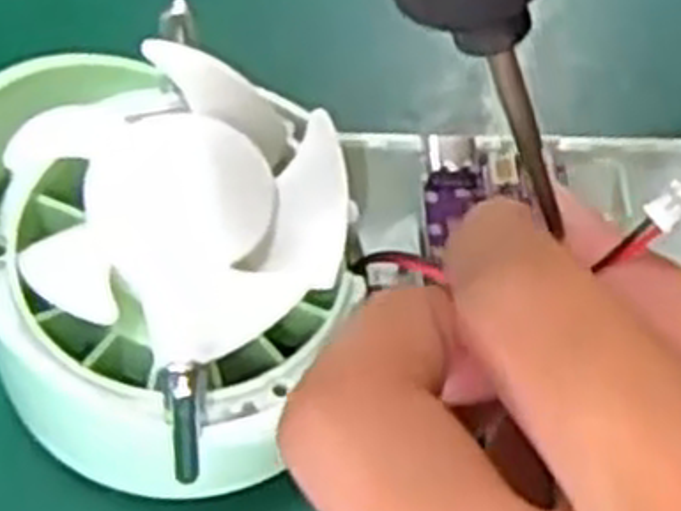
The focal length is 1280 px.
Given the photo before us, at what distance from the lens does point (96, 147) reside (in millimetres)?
192

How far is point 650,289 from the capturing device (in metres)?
0.18

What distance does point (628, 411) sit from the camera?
0.456ft

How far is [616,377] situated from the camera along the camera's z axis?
14.3cm

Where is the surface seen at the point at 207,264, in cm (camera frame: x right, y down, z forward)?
(-1.9, 0.1, 18.5)

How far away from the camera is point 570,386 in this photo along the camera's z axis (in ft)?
0.47

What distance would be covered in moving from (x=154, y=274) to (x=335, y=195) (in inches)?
1.16

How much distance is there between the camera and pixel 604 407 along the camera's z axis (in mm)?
141

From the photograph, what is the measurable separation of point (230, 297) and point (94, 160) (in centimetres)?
2.9

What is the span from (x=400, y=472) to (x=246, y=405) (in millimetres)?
49

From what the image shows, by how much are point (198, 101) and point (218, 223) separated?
0.02 m

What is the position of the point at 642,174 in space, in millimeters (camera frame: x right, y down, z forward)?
(54, -15, 226)

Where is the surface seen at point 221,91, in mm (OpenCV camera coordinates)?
(-18, -25, 199)

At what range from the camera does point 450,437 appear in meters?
0.15

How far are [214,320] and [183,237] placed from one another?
0.043 ft

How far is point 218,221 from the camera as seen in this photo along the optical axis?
18.8 cm

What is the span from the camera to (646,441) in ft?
0.45
